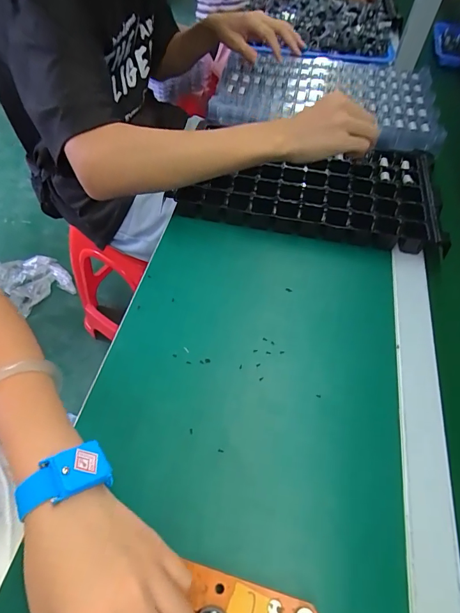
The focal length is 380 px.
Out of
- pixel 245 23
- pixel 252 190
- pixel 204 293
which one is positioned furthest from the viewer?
pixel 245 23

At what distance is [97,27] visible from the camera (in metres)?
0.496

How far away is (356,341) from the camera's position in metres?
0.424

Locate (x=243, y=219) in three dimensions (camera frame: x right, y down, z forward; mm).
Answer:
(17, -114, 504)

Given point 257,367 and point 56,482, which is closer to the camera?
point 56,482

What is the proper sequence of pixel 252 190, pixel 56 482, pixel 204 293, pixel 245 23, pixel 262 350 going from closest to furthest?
pixel 56 482, pixel 262 350, pixel 204 293, pixel 252 190, pixel 245 23

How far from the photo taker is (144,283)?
45.4 centimetres

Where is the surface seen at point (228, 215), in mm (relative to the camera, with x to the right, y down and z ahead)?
(-2, -119, 504)

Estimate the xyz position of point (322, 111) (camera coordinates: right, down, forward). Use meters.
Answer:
(0.111, -0.234, 0.462)

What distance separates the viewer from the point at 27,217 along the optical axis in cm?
144.8

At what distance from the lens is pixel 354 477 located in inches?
13.35

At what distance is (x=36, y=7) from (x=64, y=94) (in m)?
0.101

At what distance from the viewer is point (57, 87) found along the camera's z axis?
0.442 m

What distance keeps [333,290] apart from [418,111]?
14.87 inches

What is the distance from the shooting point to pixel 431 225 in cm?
49.5

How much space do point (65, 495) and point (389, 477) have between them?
0.267 metres

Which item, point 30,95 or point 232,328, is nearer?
point 232,328

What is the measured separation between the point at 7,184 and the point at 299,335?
60.31 inches

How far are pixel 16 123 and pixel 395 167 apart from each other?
0.612 metres

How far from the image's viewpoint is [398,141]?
59.4 centimetres

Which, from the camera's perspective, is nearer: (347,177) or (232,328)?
(232,328)

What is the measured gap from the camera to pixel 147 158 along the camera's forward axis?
0.433 m

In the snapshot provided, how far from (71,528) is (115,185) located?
355 mm
